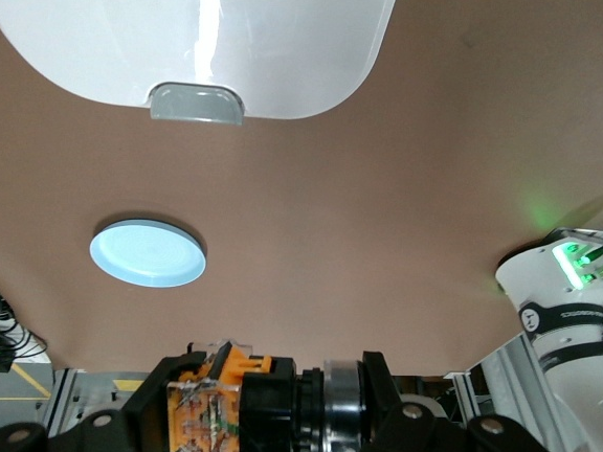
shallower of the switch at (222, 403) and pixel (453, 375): switch at (222, 403)
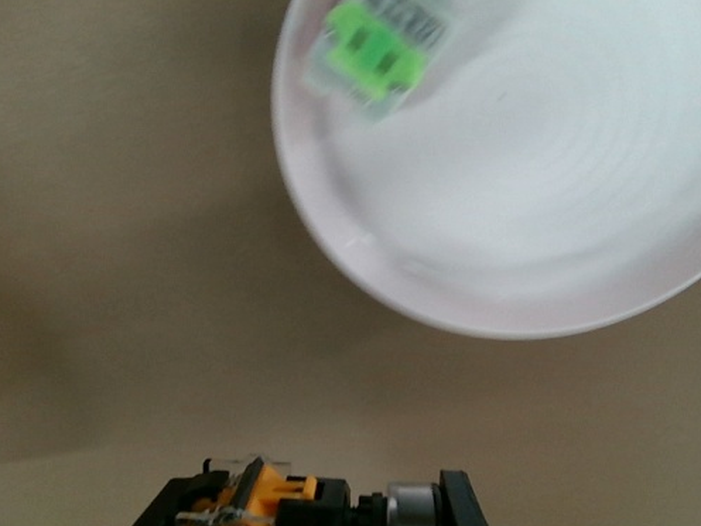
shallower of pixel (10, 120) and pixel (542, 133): pixel (542, 133)
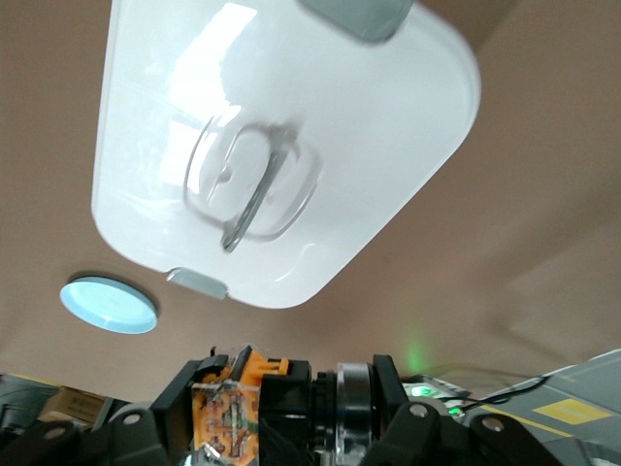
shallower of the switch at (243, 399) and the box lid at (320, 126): switch
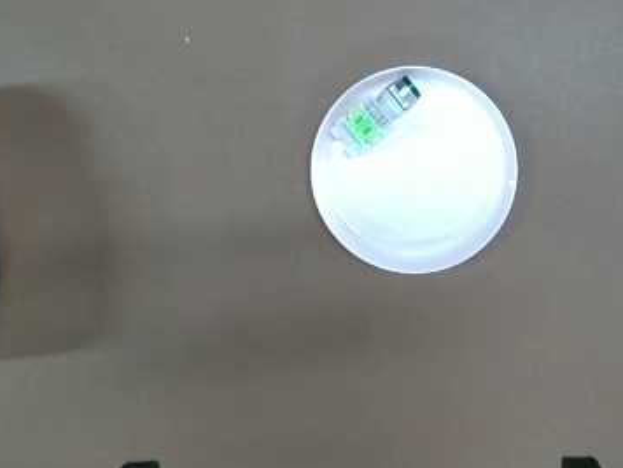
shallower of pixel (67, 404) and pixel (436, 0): pixel (436, 0)
